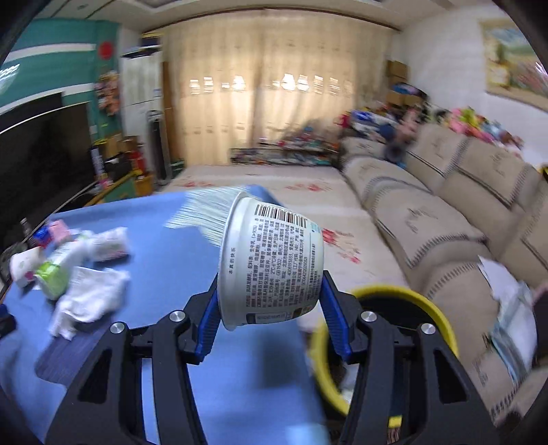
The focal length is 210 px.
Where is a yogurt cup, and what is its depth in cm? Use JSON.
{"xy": [271, 264], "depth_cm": 10.0}
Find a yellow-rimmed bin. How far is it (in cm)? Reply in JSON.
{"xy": [435, 308], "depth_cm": 25.1}
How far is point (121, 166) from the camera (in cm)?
166.8
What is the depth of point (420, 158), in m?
1.48
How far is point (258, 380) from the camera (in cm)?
15.7
